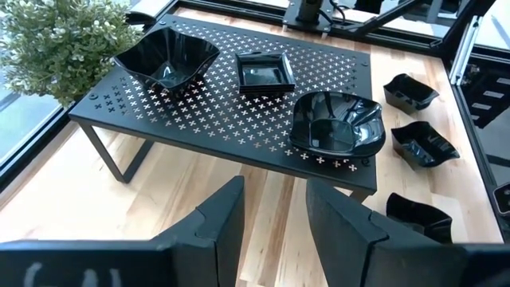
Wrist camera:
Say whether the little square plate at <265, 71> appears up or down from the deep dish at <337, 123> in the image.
up
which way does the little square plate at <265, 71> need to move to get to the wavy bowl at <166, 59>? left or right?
left
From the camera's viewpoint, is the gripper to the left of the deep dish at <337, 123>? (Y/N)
Y
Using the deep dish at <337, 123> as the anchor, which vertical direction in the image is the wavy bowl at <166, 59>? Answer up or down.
up
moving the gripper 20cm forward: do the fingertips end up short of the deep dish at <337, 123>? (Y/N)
N
